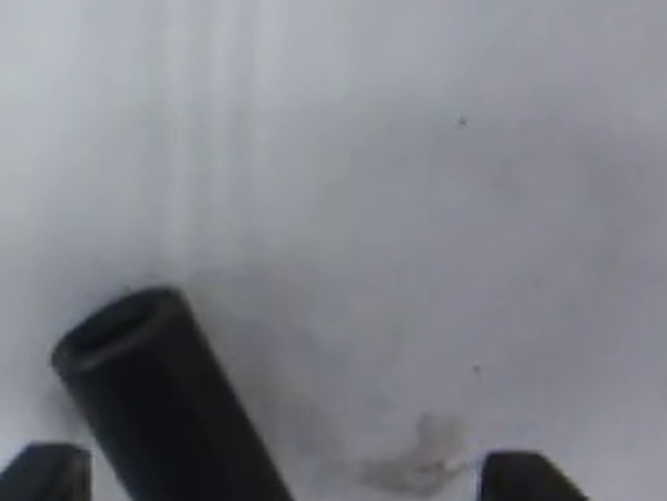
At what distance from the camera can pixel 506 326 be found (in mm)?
164

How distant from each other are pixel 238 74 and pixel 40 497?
0.211 feet

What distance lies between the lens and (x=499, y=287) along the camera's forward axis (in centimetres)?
16.2

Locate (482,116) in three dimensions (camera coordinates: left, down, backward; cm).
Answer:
(-1.9, -1.7, -15.4)

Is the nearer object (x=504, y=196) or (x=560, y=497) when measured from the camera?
(x=560, y=497)

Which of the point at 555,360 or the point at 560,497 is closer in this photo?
the point at 560,497

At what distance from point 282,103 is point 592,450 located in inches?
2.60

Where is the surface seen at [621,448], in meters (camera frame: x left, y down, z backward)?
(-0.040, 0.027, -0.172)

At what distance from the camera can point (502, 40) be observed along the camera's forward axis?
0.152 meters

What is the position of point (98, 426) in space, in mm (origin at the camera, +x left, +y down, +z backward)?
(28, 21, -145)

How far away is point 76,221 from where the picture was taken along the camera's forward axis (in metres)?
0.151

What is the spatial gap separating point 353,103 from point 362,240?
0.018m

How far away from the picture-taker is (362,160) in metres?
0.154

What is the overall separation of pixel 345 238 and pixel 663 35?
4.8cm

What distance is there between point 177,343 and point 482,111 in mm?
49

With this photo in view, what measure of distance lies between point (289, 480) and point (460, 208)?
0.044 m

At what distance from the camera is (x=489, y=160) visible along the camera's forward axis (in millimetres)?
156

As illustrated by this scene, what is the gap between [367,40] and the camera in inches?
5.88

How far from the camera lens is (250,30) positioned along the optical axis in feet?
0.482

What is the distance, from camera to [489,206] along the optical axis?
0.158 meters
